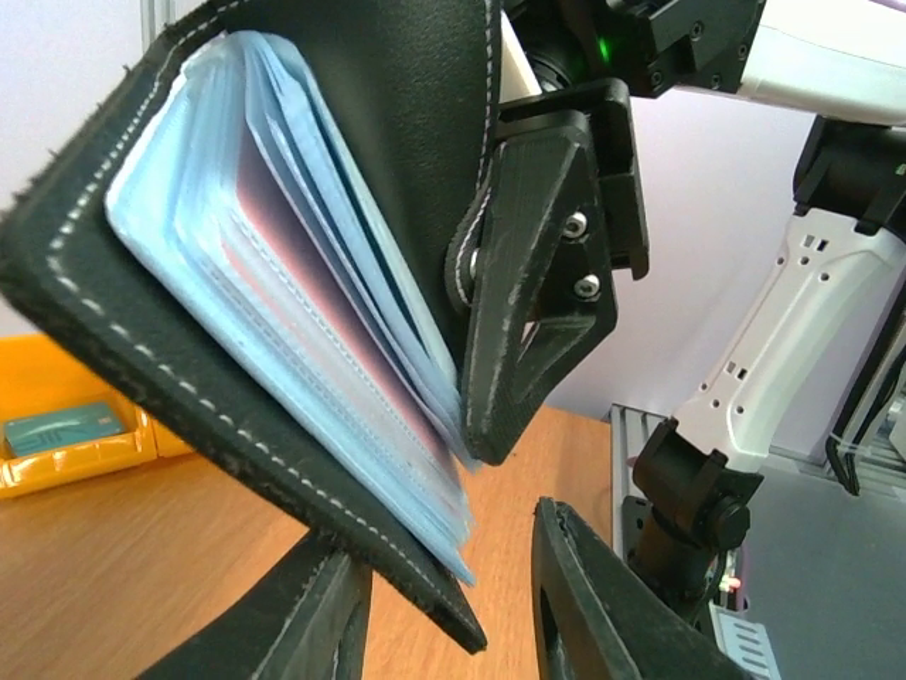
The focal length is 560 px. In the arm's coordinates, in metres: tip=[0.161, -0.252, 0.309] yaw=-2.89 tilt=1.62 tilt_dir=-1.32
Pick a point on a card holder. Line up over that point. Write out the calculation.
Card holder: pixel (71, 276)
Where the gripper would land: (451, 538)
Gap right in the image ≈ -0.041 m
Gap up in the image ≈ -0.030 m (as if seen from straight overhead; perspective puts the point's pixel above the landing spot)
Image right, in the arm's axes = (cos(yaw), sin(yaw)) = (cos(-2.89), sin(-2.89)) = (-0.969, -0.249)
Image up, in the arm's axes = (-sin(yaw), cos(yaw)) = (0.249, -0.969)
Move = gap right · image right + gap up · image up = -0.041 · (-0.969, -0.249) + (-0.030) · (0.249, -0.969) = (0.032, 0.039) m
Goal = tip + move = (0.161, -0.252) + (0.032, 0.039) = (0.193, -0.213) m
Length of the move = √(0.032² + 0.039²) = 0.050 m
Lined up already (within 0.02 m)? 0.050 ≥ 0.02, so no
